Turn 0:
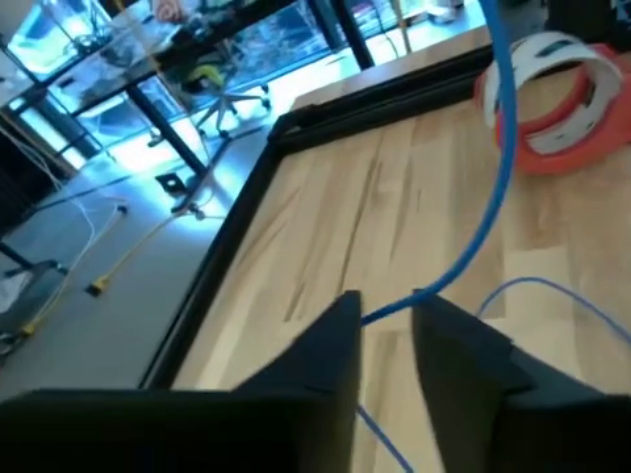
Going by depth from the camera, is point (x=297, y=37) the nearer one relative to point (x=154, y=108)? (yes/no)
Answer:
no
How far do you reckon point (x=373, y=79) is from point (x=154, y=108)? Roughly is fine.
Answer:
233cm
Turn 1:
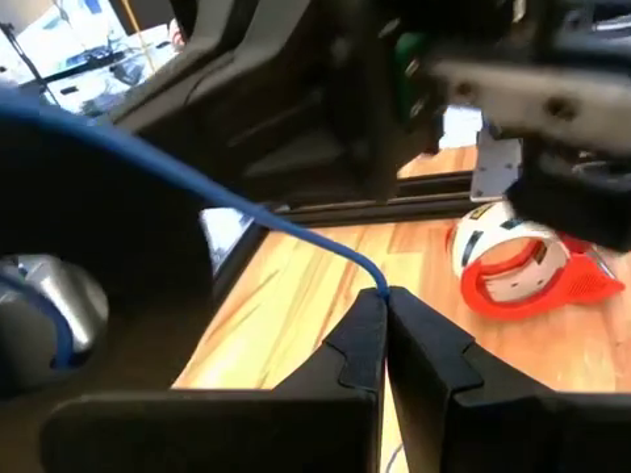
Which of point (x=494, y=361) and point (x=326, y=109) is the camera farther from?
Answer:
point (x=326, y=109)
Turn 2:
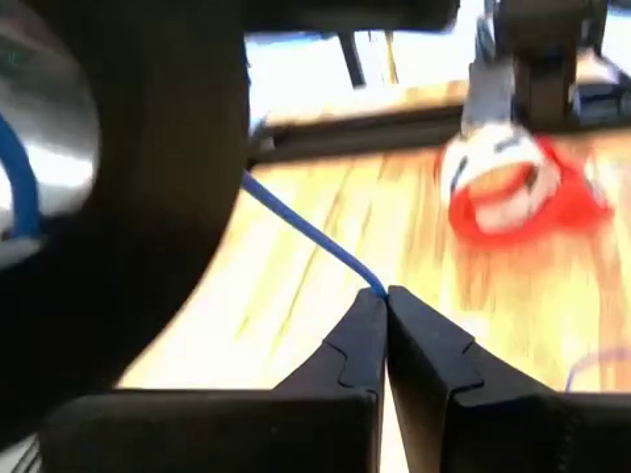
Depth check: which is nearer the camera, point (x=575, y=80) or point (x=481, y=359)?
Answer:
point (x=481, y=359)
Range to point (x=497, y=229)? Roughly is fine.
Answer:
34cm
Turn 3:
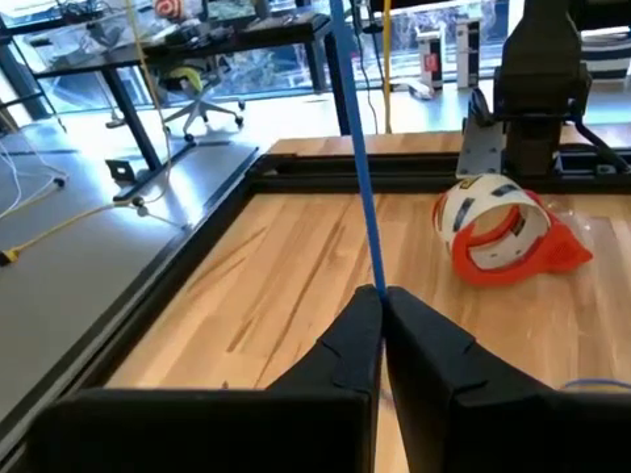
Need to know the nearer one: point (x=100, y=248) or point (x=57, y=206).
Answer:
point (x=100, y=248)
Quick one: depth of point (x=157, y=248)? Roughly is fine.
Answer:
213cm
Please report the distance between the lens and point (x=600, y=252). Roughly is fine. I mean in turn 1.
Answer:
38cm
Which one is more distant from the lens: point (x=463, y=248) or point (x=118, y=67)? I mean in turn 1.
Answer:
point (x=118, y=67)
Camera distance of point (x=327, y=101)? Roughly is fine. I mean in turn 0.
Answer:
57cm
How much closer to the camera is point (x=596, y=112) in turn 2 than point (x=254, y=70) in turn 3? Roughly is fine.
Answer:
305cm
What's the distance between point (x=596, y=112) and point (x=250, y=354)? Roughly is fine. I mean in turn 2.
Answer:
40cm
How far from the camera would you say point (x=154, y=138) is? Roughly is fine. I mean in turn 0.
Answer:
377cm
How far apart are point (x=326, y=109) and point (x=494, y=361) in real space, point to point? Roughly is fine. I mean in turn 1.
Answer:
8cm
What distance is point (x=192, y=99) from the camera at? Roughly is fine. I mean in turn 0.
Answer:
318cm
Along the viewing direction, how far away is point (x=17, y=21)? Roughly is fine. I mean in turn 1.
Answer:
329cm
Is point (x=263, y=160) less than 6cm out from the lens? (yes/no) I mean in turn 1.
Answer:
no
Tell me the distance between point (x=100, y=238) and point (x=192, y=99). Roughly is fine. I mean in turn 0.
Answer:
120cm
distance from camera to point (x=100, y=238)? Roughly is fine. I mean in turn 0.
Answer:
307cm
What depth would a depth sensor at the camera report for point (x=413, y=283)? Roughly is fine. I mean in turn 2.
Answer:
36cm
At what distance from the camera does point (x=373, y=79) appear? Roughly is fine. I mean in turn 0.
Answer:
58cm
